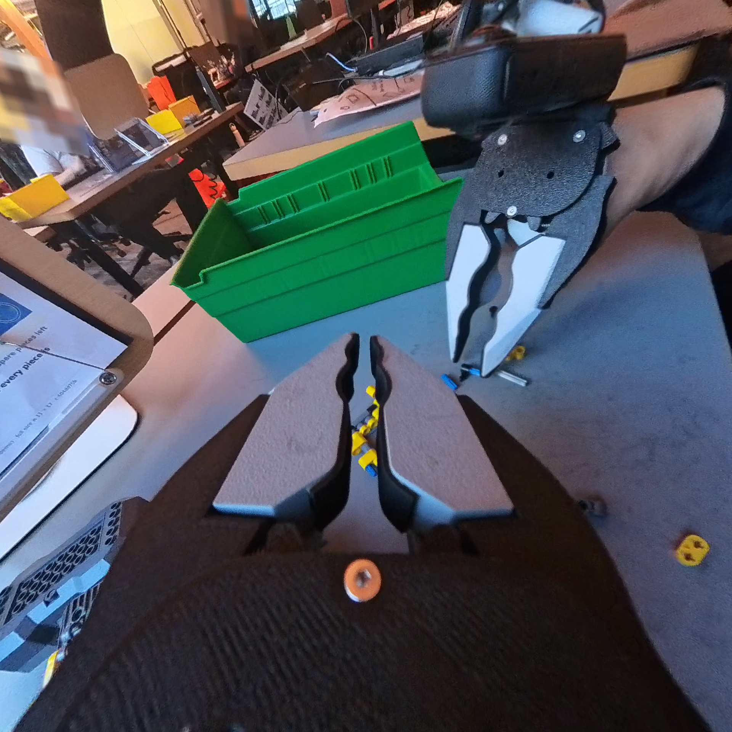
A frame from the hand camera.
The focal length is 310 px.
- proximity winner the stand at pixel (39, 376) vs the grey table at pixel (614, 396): the grey table
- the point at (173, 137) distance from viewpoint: 1.727 m
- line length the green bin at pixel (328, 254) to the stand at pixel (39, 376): 0.263 m
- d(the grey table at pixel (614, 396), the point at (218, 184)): 3.316 m
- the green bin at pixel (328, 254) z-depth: 0.287 m
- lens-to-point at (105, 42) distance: 1.286 m
